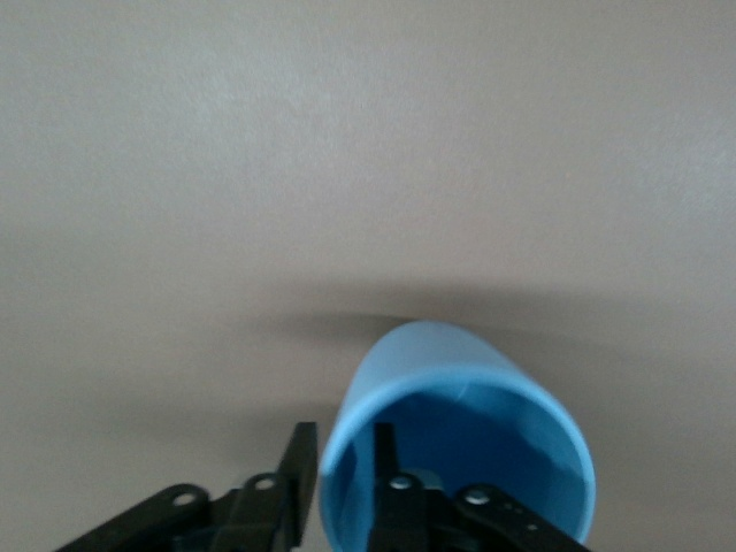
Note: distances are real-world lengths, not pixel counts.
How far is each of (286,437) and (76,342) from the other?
4.66 inches

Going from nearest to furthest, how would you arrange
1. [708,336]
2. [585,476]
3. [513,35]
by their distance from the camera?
[585,476], [513,35], [708,336]

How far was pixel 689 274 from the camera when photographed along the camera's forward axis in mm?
214

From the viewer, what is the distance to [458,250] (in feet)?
0.70

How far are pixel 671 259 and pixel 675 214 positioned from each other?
0.02m

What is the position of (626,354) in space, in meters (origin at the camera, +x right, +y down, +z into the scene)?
(0.129, 0.037, 0.224)

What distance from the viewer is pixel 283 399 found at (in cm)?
23.0

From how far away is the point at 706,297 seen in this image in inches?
8.53

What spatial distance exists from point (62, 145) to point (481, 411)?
23.2 cm

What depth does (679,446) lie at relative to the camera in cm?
23.4

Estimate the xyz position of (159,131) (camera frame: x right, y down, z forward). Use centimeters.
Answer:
(-9.8, -6.9, 20.5)

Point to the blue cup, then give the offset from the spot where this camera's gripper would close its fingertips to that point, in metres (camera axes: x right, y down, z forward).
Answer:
[459,442], offset (0.051, 0.012, 0.040)

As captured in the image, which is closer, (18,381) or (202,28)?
(202,28)

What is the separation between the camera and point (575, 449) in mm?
140

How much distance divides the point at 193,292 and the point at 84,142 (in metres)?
0.09

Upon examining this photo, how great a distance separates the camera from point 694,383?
226 mm

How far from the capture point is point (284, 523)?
4.44 inches

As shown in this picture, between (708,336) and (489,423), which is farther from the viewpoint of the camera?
(708,336)
